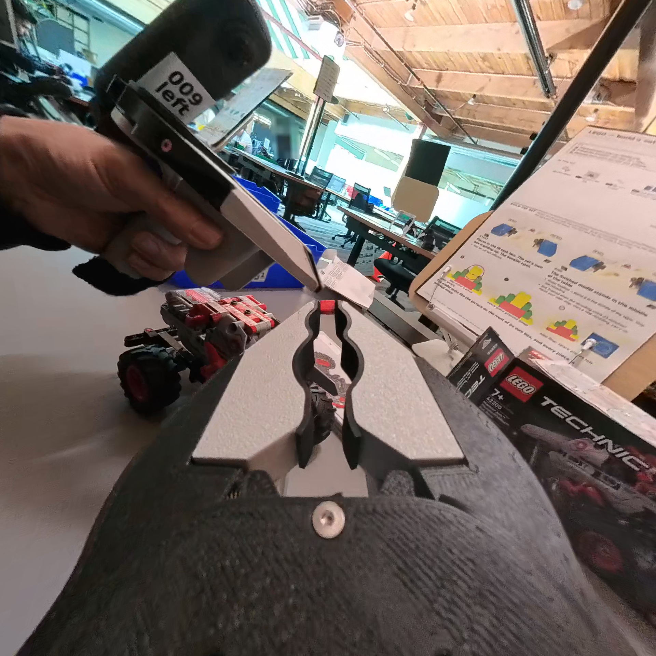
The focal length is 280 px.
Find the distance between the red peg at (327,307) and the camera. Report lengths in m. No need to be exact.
0.15 meters
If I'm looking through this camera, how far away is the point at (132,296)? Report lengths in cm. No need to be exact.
37 centimeters
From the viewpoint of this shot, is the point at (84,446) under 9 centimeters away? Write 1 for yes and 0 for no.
0
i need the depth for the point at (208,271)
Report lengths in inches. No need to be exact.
6 inches
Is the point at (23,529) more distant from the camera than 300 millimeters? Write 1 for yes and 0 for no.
0
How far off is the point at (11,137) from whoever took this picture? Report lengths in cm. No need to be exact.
14 centimeters
